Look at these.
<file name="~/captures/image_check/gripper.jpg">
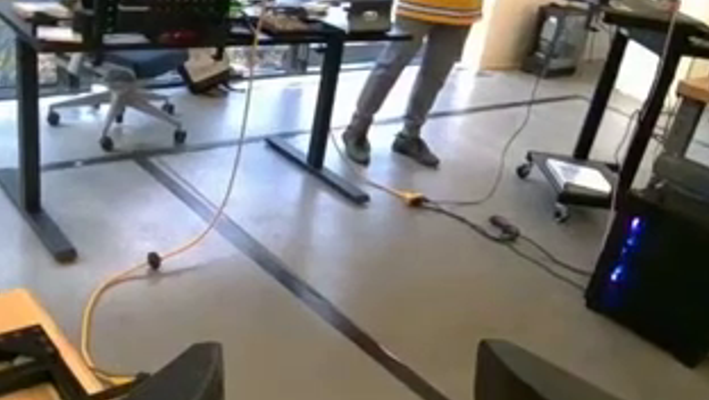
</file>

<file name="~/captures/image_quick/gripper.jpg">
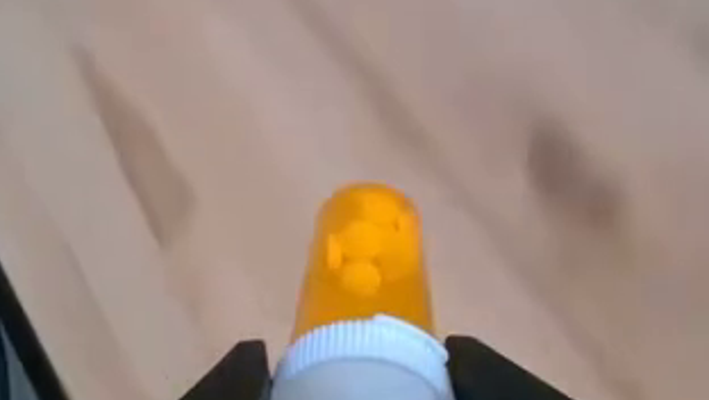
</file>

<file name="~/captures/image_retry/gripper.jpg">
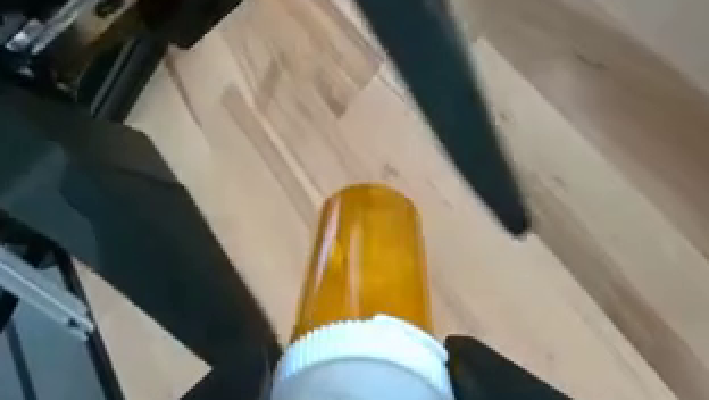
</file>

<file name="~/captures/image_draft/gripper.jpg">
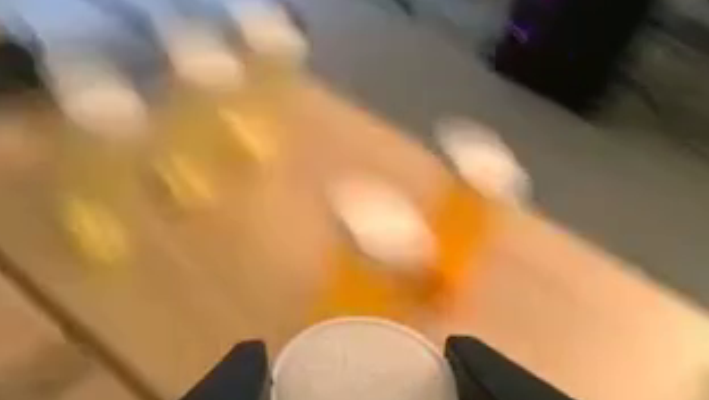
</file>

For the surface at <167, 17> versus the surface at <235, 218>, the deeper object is the surface at <167, 17>.
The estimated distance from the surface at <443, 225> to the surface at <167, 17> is 253 cm.
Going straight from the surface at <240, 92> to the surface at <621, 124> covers 271 cm.
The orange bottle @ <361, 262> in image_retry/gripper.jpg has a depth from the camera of 12 cm.
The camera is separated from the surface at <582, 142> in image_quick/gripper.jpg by 22 cm.
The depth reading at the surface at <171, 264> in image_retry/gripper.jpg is 13 cm.
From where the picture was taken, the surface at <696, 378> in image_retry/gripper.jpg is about 29 cm away.
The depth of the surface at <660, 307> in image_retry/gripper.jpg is 30 cm.
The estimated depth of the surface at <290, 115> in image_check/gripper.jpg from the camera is 419 cm.
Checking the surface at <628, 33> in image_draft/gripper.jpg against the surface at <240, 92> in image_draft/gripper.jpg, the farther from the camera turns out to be the surface at <628, 33> in image_draft/gripper.jpg.
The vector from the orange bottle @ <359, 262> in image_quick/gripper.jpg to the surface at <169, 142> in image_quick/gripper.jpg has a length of 21 cm.
